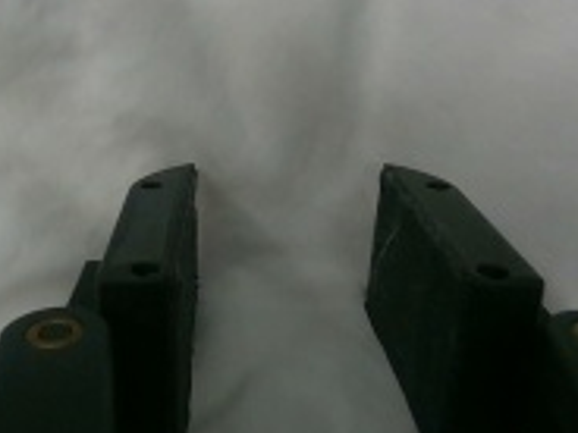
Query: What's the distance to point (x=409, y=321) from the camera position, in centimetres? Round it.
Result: It's 9 cm away.
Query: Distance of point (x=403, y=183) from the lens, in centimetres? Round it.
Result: Approximately 10 cm.
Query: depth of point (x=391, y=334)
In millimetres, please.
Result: Looks like 97 mm.
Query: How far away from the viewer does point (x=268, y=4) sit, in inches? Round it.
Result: Roughly 6 in from the viewpoint.
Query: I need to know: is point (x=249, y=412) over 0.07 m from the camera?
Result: yes
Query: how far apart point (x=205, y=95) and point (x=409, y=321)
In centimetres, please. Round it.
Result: About 7 cm apart.
